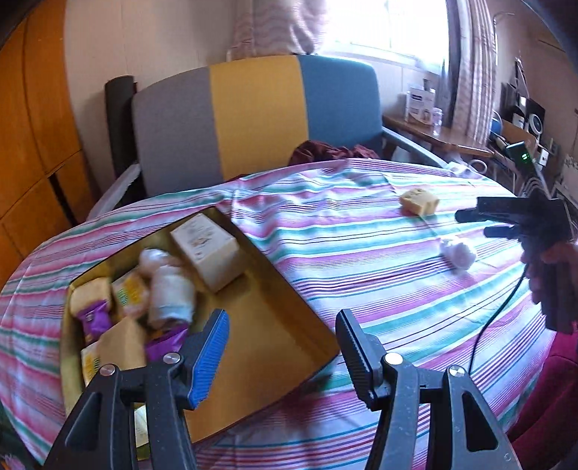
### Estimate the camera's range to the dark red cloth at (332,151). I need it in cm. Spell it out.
Sixty-nine centimetres

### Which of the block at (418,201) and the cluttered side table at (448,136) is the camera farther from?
The cluttered side table

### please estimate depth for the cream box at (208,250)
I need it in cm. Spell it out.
Twenty-four centimetres

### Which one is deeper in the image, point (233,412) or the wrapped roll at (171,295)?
The wrapped roll at (171,295)

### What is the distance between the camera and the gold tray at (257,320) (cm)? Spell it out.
Twenty-four centimetres

